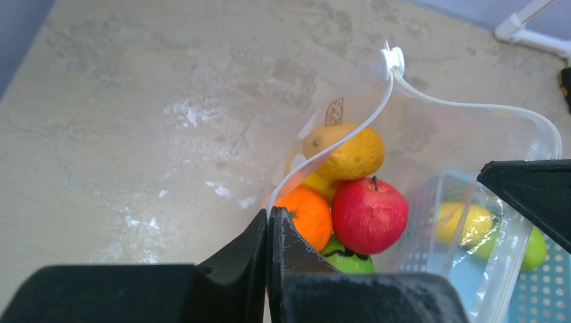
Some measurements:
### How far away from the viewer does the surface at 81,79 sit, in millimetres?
386 millimetres

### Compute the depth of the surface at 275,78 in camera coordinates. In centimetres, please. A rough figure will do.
45 centimetres

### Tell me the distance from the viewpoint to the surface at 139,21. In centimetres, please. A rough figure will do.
43 centimetres

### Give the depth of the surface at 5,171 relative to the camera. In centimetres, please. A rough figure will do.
34 centimetres

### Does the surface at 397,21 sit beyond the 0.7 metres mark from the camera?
no

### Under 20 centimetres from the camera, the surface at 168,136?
no

